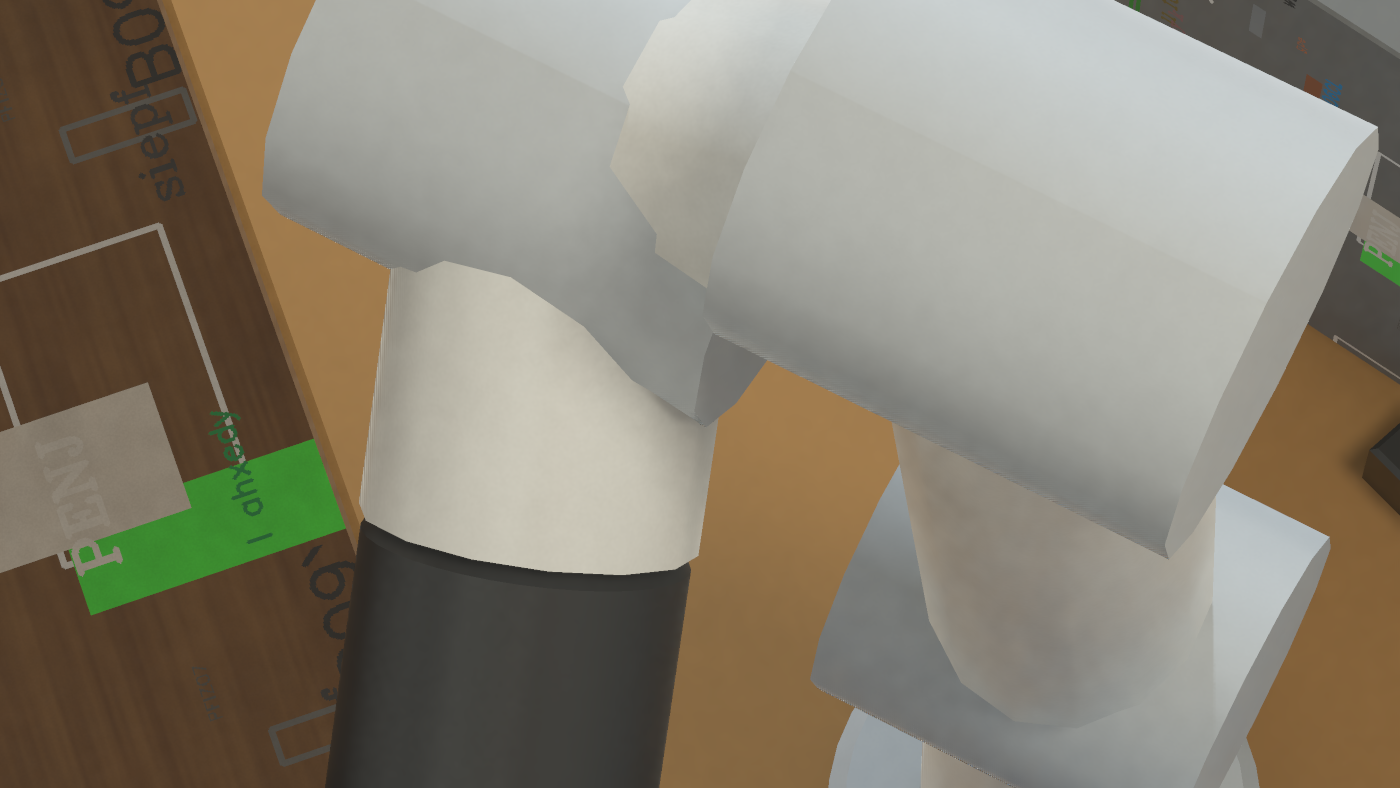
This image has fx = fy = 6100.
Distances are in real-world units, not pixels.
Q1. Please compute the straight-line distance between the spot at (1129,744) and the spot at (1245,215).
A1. Approximately 0.30 metres

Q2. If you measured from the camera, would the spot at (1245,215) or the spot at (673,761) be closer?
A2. The spot at (1245,215)

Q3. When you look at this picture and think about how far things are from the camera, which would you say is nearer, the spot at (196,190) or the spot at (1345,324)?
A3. The spot at (1345,324)

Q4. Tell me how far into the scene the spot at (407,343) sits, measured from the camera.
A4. Approximately 0.99 metres

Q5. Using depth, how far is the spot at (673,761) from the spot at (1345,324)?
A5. Approximately 0.19 metres

